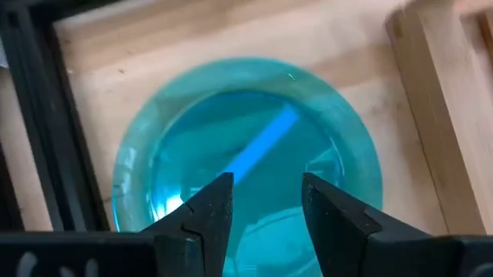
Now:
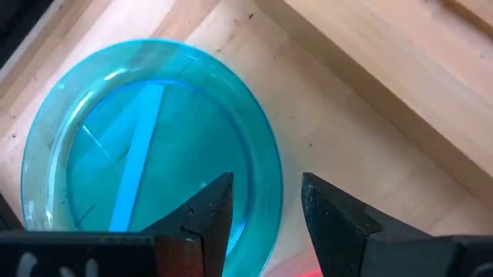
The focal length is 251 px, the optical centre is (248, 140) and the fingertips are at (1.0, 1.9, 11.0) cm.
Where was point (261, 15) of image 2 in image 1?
[406, 109]
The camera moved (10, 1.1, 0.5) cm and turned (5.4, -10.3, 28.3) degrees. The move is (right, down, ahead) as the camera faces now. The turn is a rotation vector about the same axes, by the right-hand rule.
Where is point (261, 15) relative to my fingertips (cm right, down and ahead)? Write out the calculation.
Same point in image 1: (406, 109)
Lens distortion: small
With the camera's turn undone = (406, 109) rotated by (-5.4, 10.3, -28.3) degrees = (437, 39)
Disparity in x = 437 - 261 = 176 px
Pixels from centre = 437 - 248 = 189 px
Depth = (focal length · move right - pixels from centre · move ahead) / disparity = (251 · 10 - 189 · 0.5) / 176 = (2510 - 94.5) / 176 = 2415.5 / 176 = 13.7 cm
Right of the camera = (x - centre x) · depth / focal length = (261 - 248) · 13.7 / 251 = 0.7 cm
Down from the camera = (y - centre y) · depth / focal length = (15 - 140) · 13.7 / 251 = -6.8 cm
From the fingertips = (right, down, depth) - fingertips = (0.7, -6.8, 13.7) - (1.0, 1.9, 11.0) = (-0.3, -8.7, 2.7) cm
Between the fingers? no
